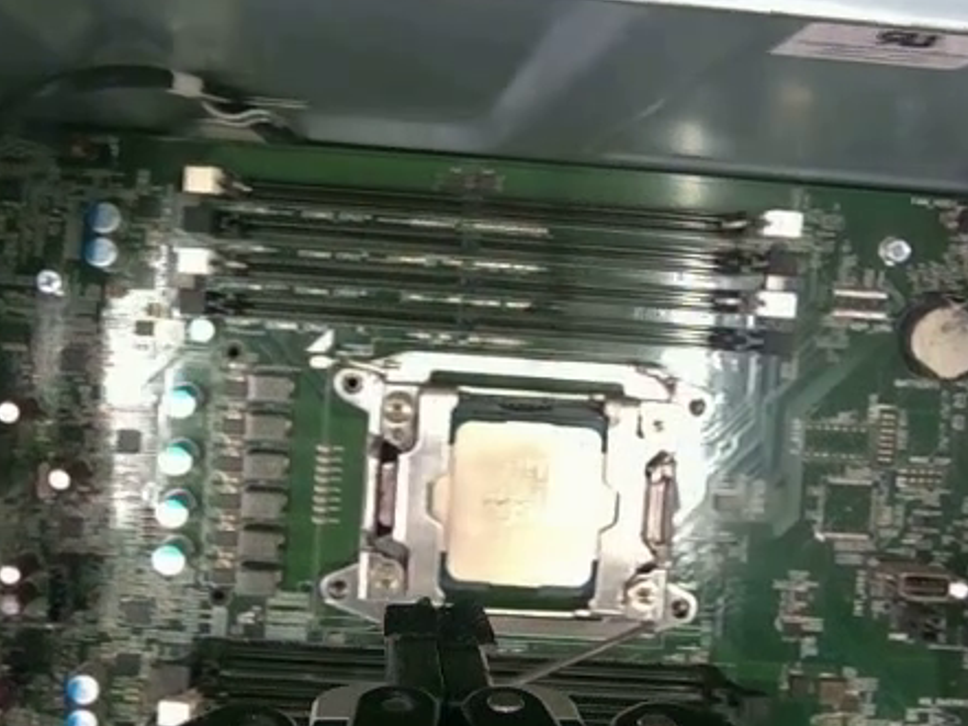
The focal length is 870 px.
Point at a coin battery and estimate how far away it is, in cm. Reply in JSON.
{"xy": [938, 338], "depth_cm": 23.5}
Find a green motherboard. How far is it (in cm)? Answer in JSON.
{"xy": [868, 520], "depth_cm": 24.2}
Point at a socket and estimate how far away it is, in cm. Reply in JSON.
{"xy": [389, 498], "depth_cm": 23.3}
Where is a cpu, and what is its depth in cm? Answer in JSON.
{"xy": [521, 503], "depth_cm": 23.0}
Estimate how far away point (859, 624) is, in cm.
24.2
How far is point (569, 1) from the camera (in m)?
0.089
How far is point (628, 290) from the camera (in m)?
0.237
